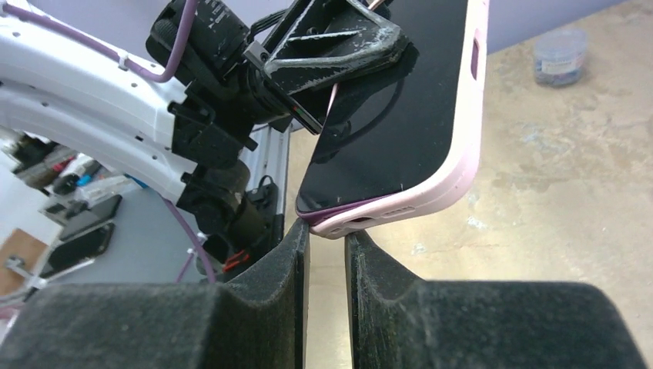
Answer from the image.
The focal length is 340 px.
Need depth of the surface at (554, 145) from the camera. [cm] Answer: Around 39.7 centimetres.
Of the surface at (51, 207) and the surface at (172, 264), which lies nearer to the camera? Answer: The surface at (172, 264).
Can you tell how far the surface at (368, 97) is from the camera (cm)? Answer: Around 13.6 centimetres.
